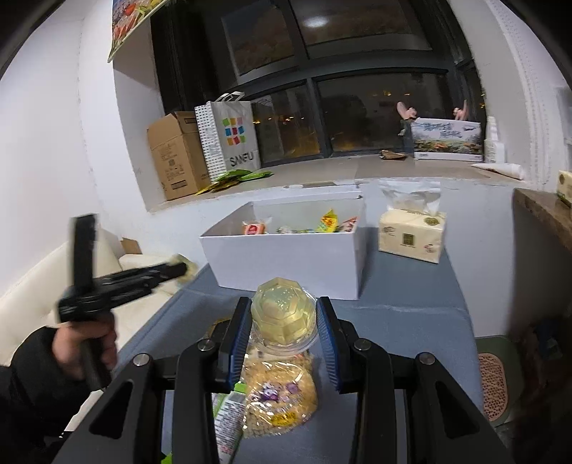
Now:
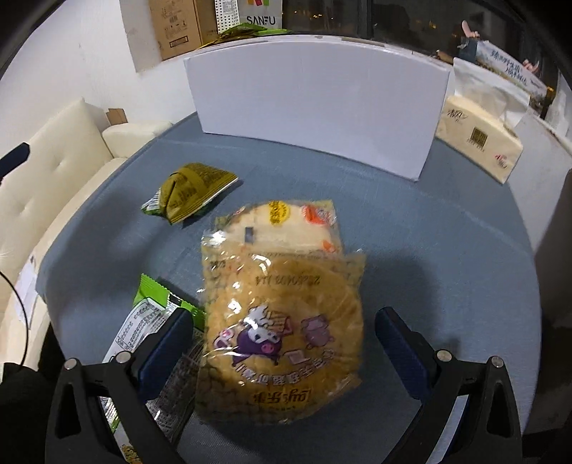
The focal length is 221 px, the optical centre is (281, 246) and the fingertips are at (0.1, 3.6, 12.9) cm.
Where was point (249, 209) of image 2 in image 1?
[257, 342]
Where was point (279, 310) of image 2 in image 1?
[275, 381]
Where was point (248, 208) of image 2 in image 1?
[257, 341]
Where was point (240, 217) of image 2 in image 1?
[254, 346]
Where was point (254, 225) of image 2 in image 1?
[261, 350]
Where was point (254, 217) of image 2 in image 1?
[260, 345]
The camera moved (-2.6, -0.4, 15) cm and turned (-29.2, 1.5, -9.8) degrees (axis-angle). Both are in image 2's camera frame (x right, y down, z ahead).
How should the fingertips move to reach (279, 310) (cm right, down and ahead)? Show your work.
In image 1: (275, 381)
Lens distortion: too large to triangulate
Depth by eye ≈ 9.2 cm
Right of the camera = (x − centre x) × depth ÷ focal length = (279 − 281) × 9.2 ÷ 221 = -0.1 cm
Down from the camera = (y − centre y) × depth ÷ focal length = (310 − 246) × 9.2 ÷ 221 = 2.7 cm
From the fingertips = (right, down, depth) − fingertips = (-0.1, 2.7, 9.2) − (0.1, 3.6, 12.9) = (-0.2, -0.9, -3.7) cm
Between the fingers? no
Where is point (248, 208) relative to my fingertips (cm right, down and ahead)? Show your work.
In image 1: (257, 341)
Lens distortion: too large to triangulate
Depth by eye ≈ 15.0 cm
Right of the camera = (x − centre x) × depth ÷ focal length = (248 − 281) × 15.0 ÷ 221 = -2.2 cm
Down from the camera = (y − centre y) × depth ÷ focal length = (208 − 246) × 15.0 ÷ 221 = -2.6 cm
From the fingertips = (right, down, depth) − fingertips = (-2.2, -2.6, 15.0) − (0.1, 3.6, 12.9) = (-2.3, -6.2, 2.1) cm
Between the fingers? no
